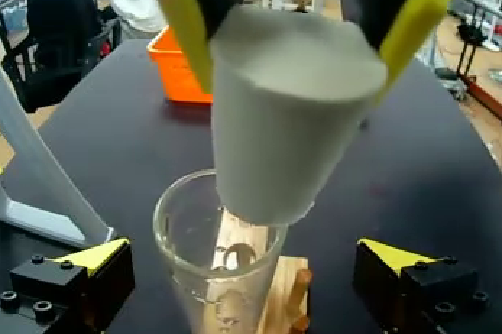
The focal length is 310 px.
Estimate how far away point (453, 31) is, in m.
3.33
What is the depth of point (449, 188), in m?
0.31
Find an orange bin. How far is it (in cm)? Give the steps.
Pixel: (180, 87)
Opposite edges: (154, 39), (193, 102)
Size in the image = sqrt((193 - 154)^2 + (102 - 39)^2) = 74 px
Real size ≈ 11.1 cm
Distance = focal length * real size / size in the image = 310 * 11.1 / 74 = 46.5 cm
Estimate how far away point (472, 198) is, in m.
0.29
